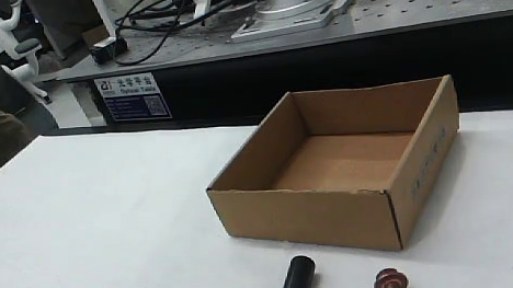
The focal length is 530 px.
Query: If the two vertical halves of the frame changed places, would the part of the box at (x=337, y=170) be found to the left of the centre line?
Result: yes
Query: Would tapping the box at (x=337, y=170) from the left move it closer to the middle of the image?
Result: no
